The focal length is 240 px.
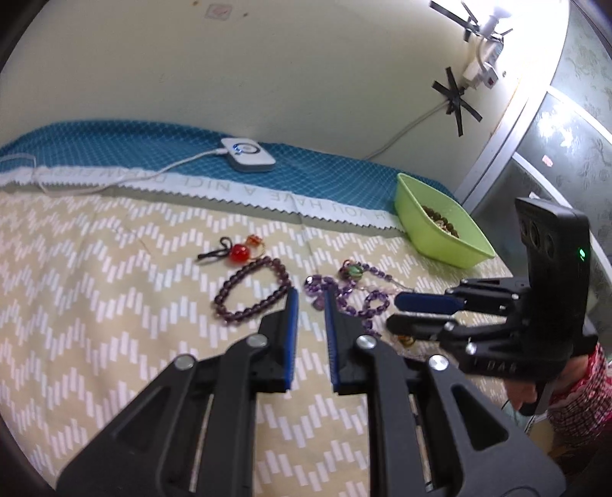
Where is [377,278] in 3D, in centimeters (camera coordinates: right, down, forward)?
(7.1, 3.7, 23.3)

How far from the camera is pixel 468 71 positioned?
31.6 centimetres

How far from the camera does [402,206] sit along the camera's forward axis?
0.342 metres

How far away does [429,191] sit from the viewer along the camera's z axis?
15.71 inches

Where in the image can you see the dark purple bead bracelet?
(252, 290)

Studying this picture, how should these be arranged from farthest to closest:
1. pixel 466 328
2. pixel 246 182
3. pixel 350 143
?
pixel 350 143, pixel 246 182, pixel 466 328

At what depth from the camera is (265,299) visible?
0.545 feet

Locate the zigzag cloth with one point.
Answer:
(95, 305)

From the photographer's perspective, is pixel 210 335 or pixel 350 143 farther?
pixel 350 143

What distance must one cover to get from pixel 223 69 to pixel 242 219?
0.786 feet

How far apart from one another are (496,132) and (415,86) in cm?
38.4

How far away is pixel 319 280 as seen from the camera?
20.0cm

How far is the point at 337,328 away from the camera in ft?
0.283

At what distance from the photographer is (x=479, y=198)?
580mm

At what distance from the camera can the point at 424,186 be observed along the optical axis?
1.292 feet

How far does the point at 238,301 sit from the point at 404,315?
12.5cm

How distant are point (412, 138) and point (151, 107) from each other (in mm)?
511

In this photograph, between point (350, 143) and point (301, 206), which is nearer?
point (301, 206)

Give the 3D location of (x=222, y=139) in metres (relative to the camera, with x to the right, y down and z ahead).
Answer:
(-0.135, -0.159, 0.325)
